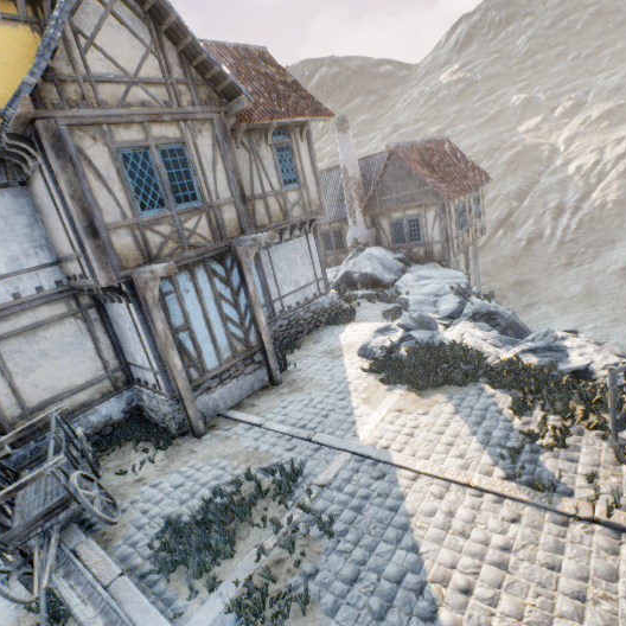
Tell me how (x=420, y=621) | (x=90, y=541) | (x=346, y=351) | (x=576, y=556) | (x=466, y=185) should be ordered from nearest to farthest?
(x=420, y=621)
(x=576, y=556)
(x=90, y=541)
(x=346, y=351)
(x=466, y=185)

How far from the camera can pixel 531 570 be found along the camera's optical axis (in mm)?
4440

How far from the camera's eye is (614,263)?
3401cm

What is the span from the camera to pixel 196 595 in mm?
4884

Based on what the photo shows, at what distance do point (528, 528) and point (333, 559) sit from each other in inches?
101

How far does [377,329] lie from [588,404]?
17.9ft

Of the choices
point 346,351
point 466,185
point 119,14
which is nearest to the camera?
point 119,14

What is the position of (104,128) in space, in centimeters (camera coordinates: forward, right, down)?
(733, -406, -356)

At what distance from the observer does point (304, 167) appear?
515 inches

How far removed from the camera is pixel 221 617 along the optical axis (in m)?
4.55

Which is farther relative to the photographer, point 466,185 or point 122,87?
point 466,185

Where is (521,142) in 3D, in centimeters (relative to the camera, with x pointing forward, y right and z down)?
(5588, 2869, -2347)

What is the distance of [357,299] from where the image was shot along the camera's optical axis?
55.7 ft

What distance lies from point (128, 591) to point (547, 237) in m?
44.6

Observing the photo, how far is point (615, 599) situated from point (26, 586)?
830cm

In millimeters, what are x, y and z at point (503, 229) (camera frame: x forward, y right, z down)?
(42871, 20413, -8907)

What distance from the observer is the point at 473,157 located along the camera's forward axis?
194 feet

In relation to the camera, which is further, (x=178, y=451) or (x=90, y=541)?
(x=178, y=451)

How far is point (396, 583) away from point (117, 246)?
24.6 ft

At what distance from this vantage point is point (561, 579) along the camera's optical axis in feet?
14.1

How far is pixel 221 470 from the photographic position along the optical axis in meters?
7.39

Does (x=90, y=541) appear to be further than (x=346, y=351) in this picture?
No

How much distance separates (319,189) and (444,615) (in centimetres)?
1227
